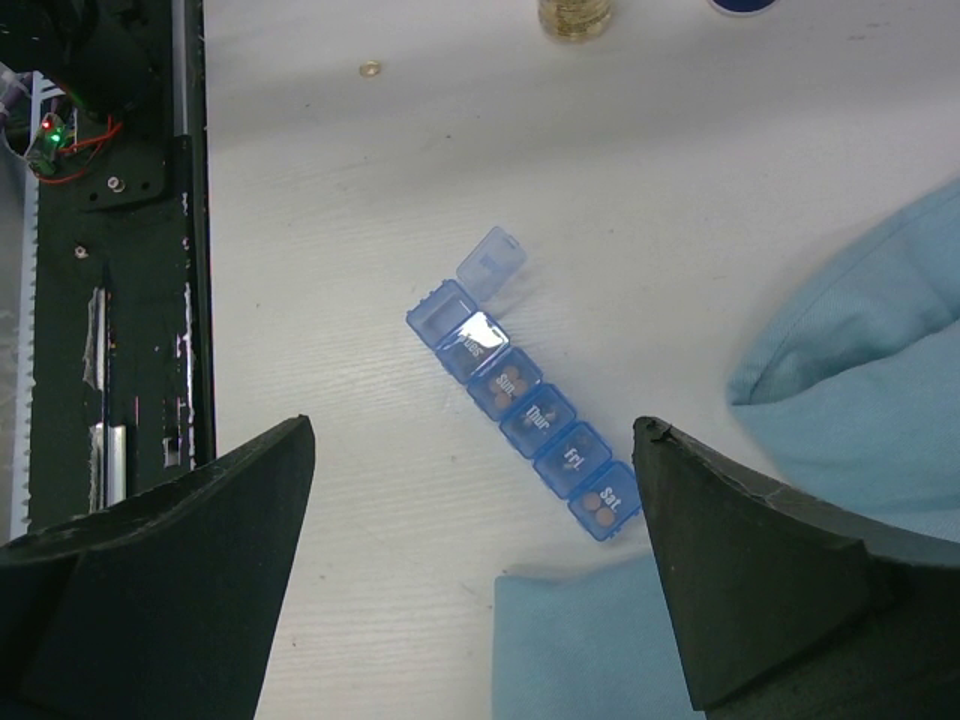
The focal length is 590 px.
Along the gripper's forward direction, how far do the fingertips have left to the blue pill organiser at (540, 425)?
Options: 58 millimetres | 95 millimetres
95 millimetres

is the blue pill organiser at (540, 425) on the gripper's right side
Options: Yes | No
Yes

